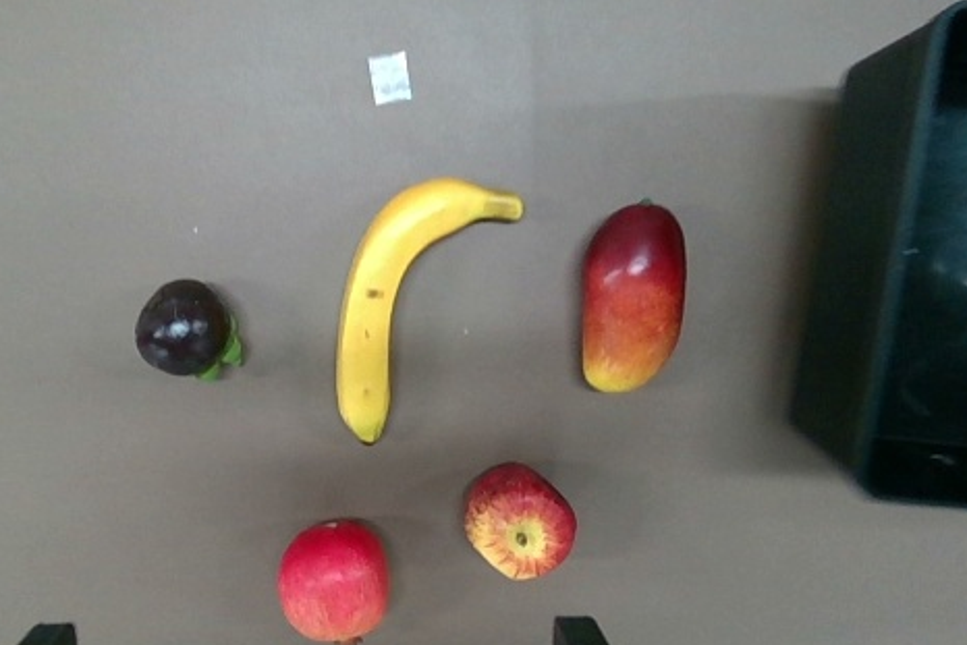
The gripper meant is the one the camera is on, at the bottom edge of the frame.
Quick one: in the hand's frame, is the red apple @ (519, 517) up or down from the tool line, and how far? down: 8.3 centimetres
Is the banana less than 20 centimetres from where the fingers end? no
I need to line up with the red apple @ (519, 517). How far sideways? right: 10.3 centimetres
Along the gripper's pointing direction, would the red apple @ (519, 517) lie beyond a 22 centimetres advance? yes
